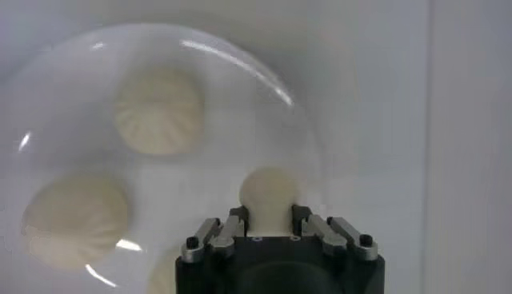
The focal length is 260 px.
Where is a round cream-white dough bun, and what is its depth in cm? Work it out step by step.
Pixel: (75, 216)
Edges: (74, 175), (74, 268)
Apparent size = 268 - 175 = 93 px
True size ~ 8.1 cm
Distance = focal length * true size / apparent size = 260 * 8.1 / 93 = 22.6 cm
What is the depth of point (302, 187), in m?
0.284
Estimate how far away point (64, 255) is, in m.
0.216
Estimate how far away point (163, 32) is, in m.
0.241
